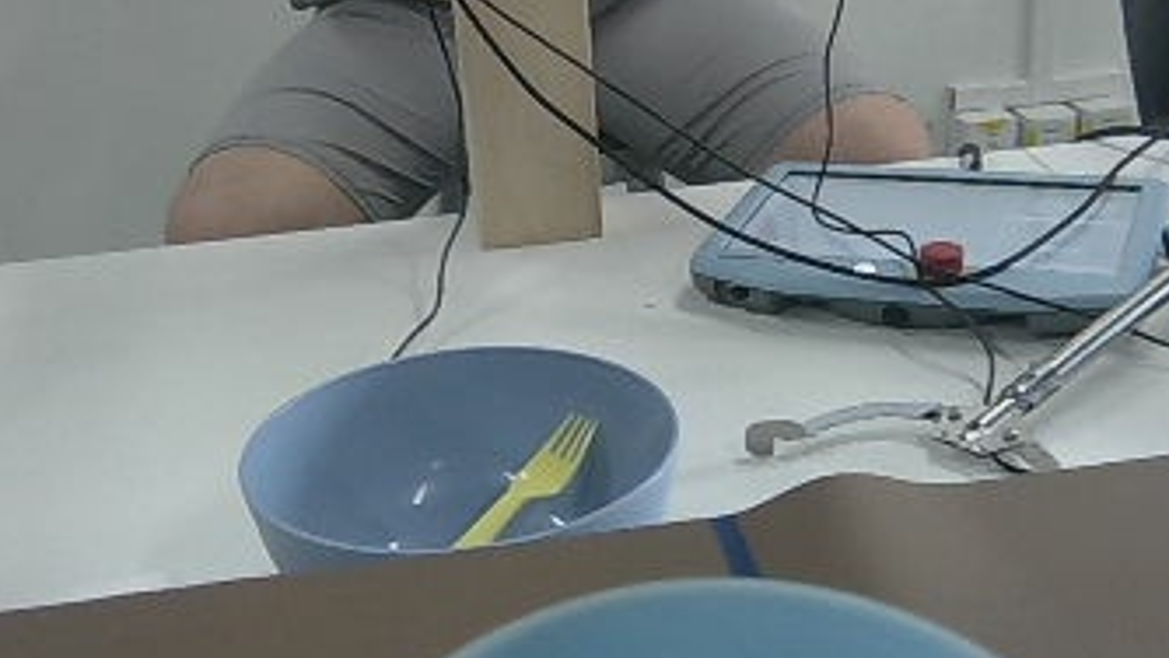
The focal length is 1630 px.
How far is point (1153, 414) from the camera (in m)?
0.907
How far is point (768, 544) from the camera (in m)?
0.604
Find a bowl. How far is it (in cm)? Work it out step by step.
Position in the image: (376, 467)
Edges: (239, 480), (672, 419)
Apparent size = √((672 - 239)² + (480 - 419)²) = 437 px
Actual size ≈ 19.7 cm
Distance = focal length × actual size / apparent size = 1630 × 19.7 / 437 = 73.5 cm
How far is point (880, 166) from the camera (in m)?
1.201
